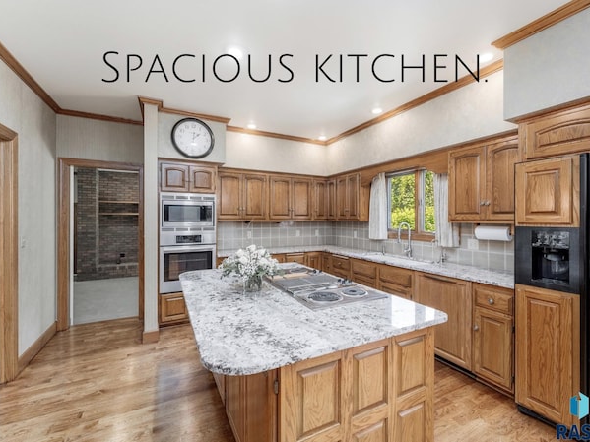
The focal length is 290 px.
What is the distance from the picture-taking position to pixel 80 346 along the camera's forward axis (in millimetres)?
3185

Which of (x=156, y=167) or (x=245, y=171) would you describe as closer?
(x=156, y=167)

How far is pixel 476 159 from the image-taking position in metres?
2.72

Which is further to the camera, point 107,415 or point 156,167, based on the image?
point 156,167

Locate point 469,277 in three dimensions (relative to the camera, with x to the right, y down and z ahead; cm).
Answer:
(151, 49, 251)

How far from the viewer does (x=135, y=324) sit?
3847 mm

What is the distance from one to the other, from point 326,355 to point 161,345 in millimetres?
2709

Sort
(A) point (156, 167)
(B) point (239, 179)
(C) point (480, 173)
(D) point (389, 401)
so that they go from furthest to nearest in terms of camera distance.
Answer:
1. (B) point (239, 179)
2. (A) point (156, 167)
3. (C) point (480, 173)
4. (D) point (389, 401)

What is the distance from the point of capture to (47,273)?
334 cm

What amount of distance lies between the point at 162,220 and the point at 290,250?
6.28 feet

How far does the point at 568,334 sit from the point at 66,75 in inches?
179

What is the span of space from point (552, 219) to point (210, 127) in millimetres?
3647

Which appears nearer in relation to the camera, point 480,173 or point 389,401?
point 389,401

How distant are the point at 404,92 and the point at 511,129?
1115mm

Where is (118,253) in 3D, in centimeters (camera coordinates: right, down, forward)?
(-430, 79, 691)

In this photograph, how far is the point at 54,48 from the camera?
2.30 metres

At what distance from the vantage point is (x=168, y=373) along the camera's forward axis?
2.63 m

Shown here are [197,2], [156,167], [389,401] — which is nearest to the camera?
[389,401]

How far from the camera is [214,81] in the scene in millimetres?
2835

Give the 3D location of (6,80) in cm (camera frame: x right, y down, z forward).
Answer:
(-246, -120, 240)

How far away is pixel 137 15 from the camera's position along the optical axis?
1.93 meters

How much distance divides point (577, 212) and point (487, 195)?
2.75 feet

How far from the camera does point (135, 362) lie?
2829 mm
